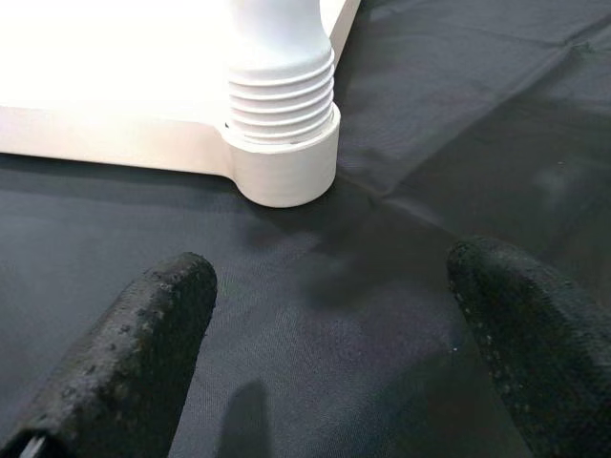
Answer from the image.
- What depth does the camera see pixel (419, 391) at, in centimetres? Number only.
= 13.5
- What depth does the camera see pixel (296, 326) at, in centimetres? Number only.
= 14.7
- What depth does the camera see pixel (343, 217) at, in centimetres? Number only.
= 18.5
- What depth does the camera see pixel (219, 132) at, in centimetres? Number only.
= 18.6
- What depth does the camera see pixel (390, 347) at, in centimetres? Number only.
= 14.2
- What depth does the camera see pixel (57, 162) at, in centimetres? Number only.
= 23.0
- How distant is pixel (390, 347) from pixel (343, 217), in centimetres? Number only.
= 6.7
